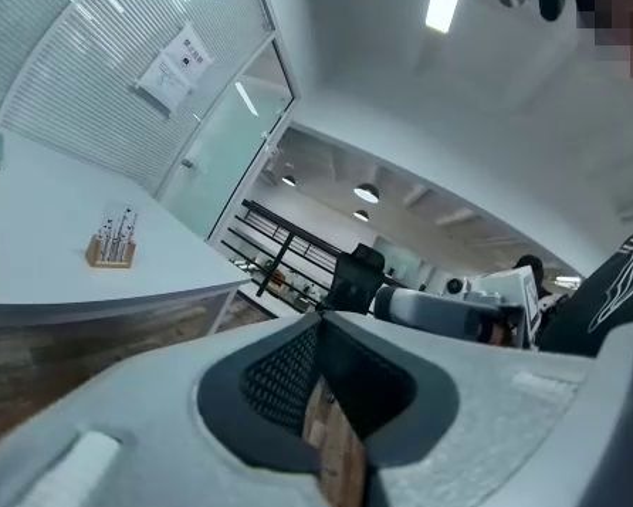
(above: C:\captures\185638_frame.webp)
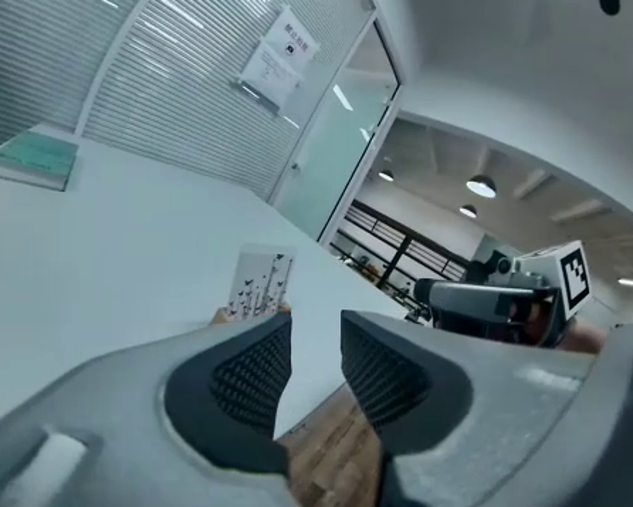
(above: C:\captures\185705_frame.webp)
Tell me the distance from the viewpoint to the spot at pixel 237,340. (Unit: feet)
0.3
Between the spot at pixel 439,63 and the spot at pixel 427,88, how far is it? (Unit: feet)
1.4
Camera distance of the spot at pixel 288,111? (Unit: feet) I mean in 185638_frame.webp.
7.2
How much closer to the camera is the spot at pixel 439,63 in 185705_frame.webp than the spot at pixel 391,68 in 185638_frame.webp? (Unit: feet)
1.6
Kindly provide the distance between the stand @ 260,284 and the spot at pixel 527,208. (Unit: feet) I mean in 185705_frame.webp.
19.0
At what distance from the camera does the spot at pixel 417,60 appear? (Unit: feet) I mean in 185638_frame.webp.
5.9
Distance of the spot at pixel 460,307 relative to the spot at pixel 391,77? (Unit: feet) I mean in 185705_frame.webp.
7.9
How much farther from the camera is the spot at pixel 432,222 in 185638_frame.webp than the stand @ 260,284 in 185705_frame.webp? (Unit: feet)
15.5
